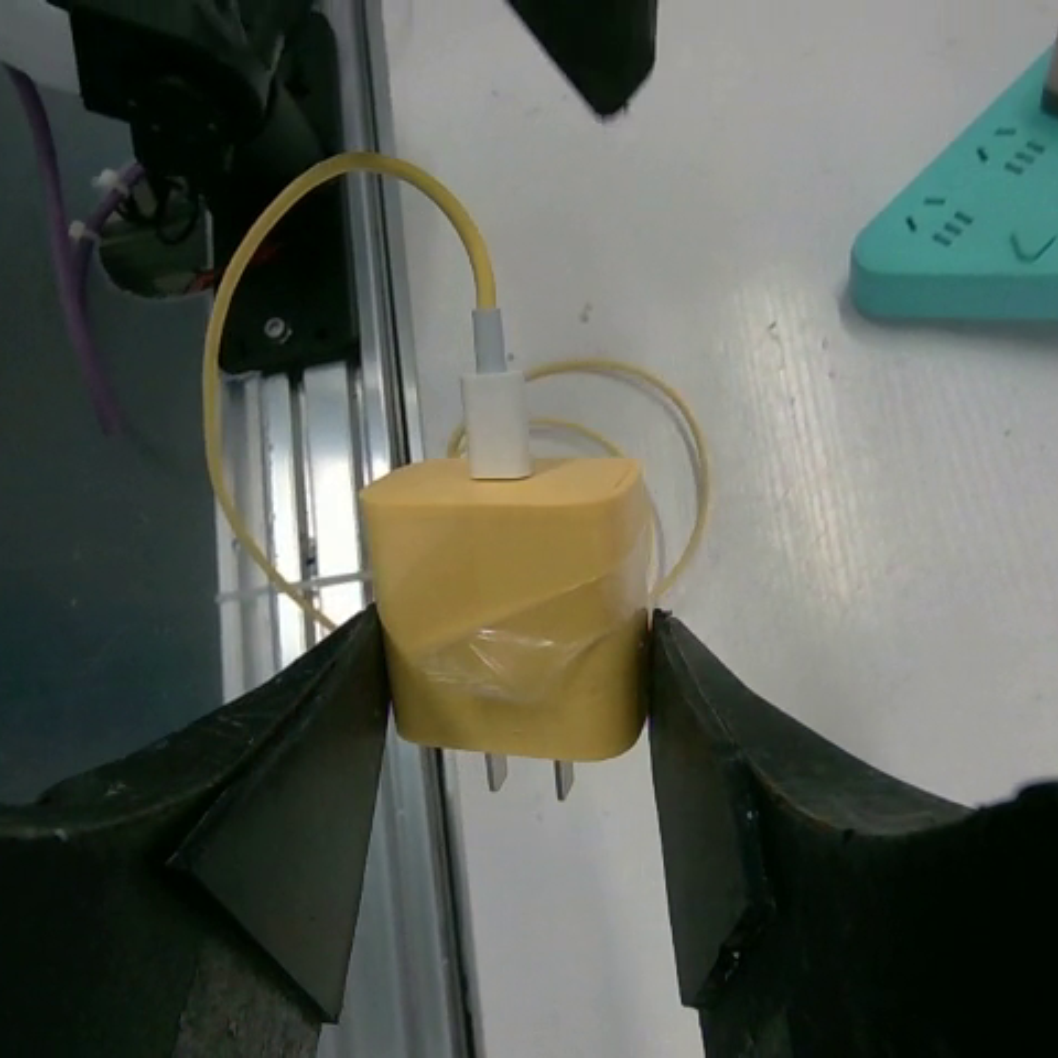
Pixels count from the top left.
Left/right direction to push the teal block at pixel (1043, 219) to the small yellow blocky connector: left.
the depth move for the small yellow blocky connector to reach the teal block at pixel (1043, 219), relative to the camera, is farther
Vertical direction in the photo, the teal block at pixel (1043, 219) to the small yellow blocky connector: down.
